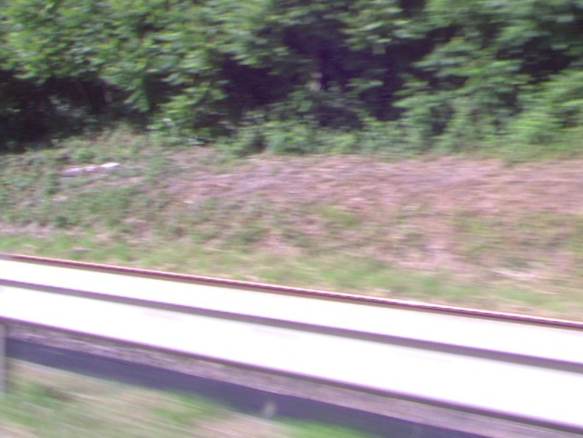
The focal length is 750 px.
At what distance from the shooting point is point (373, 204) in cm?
1340

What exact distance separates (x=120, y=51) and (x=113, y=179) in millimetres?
2906

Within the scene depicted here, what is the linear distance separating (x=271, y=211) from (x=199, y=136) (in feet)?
14.8

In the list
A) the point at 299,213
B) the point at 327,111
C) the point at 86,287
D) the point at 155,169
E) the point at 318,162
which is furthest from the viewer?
the point at 155,169

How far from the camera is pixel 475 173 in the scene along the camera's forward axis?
13.1 m

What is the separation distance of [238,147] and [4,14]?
8.38m

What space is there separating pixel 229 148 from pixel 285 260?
17.9ft

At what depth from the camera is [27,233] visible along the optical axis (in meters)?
17.5

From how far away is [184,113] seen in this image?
1771 centimetres

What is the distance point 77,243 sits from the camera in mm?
16156

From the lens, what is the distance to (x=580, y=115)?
13.1 meters

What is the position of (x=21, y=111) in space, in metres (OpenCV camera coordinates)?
(-7.62, -3.00, 22.22)

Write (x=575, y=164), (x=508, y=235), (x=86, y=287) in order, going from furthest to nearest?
(x=575, y=164) > (x=508, y=235) > (x=86, y=287)

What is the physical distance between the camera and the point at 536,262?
10.9m

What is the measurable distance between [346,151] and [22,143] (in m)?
10.7

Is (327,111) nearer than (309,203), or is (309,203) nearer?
(309,203)

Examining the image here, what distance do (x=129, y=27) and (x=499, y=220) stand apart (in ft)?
34.3

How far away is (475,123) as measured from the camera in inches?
573

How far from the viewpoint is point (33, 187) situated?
1962cm

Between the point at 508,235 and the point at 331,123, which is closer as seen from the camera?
the point at 508,235

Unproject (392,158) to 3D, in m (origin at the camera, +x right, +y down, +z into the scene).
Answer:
(2.04, -1.18, 14.95)

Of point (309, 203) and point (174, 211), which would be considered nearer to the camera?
point (309, 203)

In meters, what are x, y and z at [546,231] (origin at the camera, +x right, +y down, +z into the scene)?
(3.89, 0.20, 11.10)
